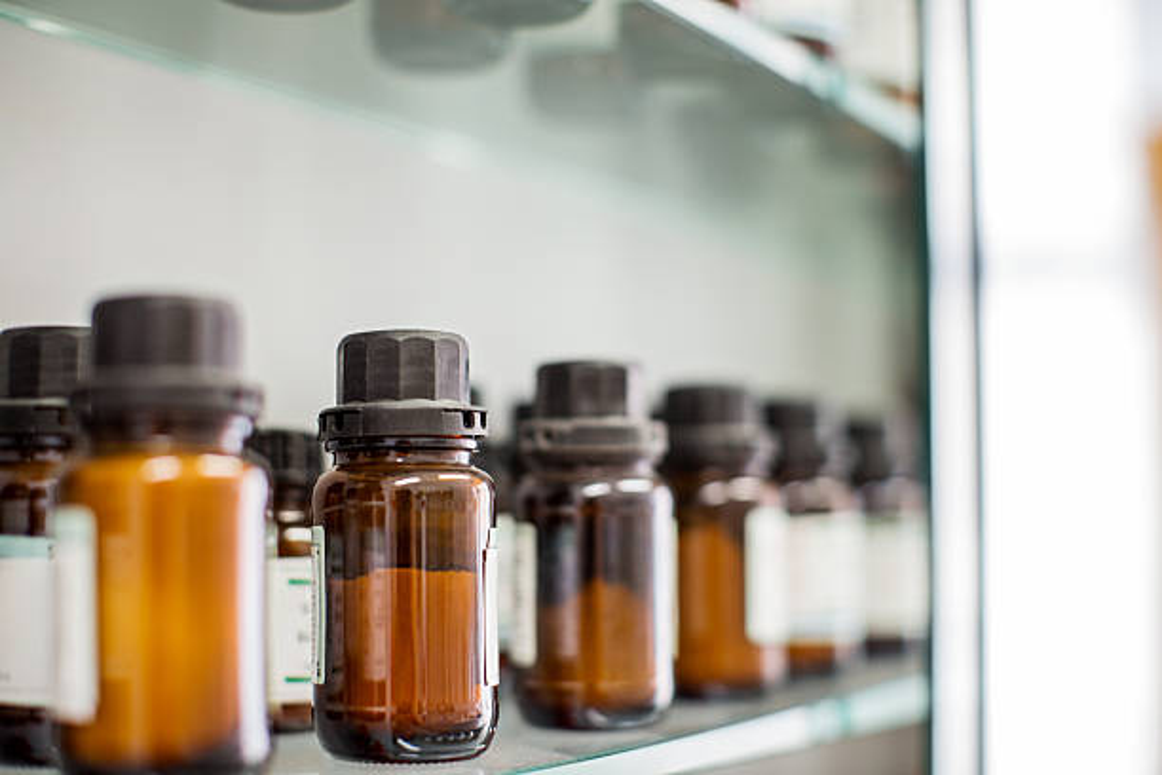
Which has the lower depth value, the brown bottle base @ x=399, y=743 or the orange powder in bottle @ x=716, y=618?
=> The brown bottle base.
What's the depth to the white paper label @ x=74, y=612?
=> 51.1 cm.
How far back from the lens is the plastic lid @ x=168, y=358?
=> 51.4 cm.
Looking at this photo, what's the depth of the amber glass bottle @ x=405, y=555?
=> 57.4 cm.
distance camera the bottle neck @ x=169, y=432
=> 51.6 cm.
